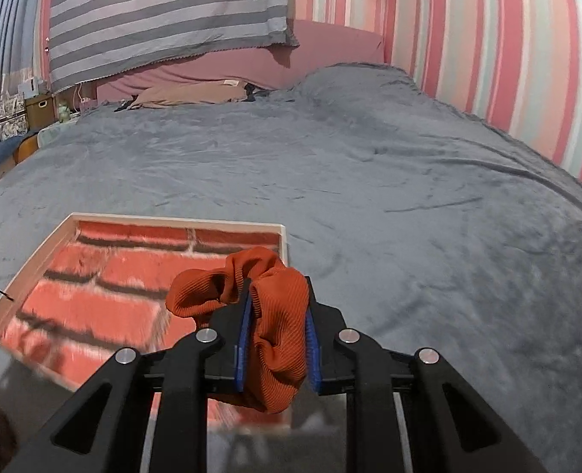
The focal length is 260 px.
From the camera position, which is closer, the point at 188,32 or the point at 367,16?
the point at 188,32

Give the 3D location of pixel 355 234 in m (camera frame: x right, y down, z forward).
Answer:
(0.093, -0.002, 0.376)

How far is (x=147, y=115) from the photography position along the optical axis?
95.5 centimetres

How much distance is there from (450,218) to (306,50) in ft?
5.084

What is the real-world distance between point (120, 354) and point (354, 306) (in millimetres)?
246

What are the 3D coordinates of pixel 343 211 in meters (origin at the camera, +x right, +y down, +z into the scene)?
(0.085, -0.041, 0.426)

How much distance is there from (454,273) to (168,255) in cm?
36.2

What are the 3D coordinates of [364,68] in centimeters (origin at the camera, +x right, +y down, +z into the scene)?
(45.0, -97.5, 129.2)

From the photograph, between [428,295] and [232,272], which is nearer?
[232,272]

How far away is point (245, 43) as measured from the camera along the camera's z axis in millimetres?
1289

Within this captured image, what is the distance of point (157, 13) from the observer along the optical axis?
101.9 cm

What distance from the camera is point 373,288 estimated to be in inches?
11.51

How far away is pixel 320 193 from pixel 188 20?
1.518 metres

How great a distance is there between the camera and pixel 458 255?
308 mm

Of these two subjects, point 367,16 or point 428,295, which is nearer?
point 428,295

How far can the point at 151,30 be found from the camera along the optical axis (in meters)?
1.078

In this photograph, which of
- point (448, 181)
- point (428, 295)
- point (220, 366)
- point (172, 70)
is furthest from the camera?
point (172, 70)

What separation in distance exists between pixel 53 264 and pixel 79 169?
38.5cm

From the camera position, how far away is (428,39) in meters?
1.040

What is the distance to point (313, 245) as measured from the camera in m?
0.355

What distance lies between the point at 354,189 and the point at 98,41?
6.013 feet

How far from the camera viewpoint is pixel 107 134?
74.0 cm

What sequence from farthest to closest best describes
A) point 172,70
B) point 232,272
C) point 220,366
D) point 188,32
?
point 172,70, point 188,32, point 232,272, point 220,366
